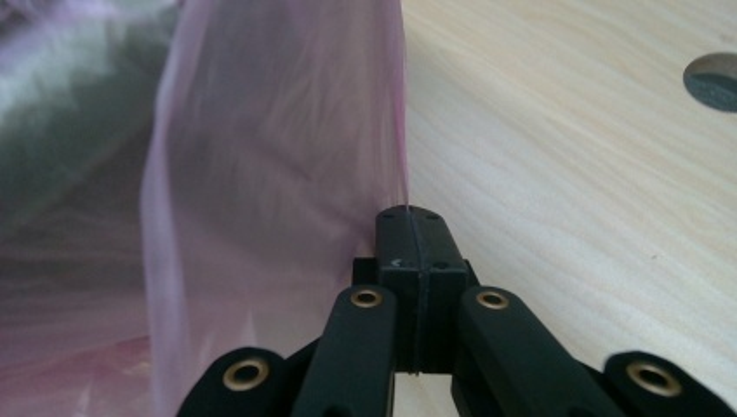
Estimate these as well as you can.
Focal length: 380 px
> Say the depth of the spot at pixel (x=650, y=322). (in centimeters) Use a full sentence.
The spot at pixel (x=650, y=322) appears at a camera distance of 19.1 centimeters.
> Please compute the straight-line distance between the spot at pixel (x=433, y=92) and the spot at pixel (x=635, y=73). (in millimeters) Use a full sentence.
The distance of the spot at pixel (x=433, y=92) from the spot at pixel (x=635, y=73) is about 135 millimeters.
